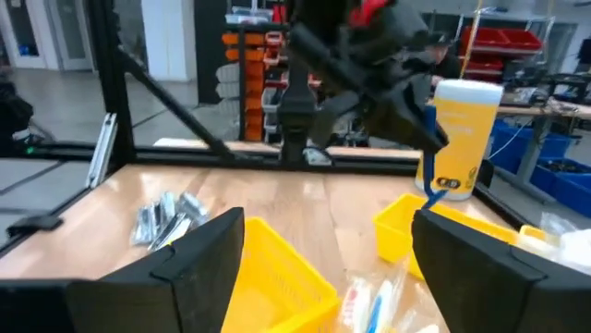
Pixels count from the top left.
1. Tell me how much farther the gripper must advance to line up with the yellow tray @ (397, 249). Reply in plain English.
To be level with the yellow tray @ (397, 249), the gripper must still advance 21.9cm.
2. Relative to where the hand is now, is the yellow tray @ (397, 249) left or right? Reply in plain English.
The side of the gripper that the yellow tray @ (397, 249) is on is the right.
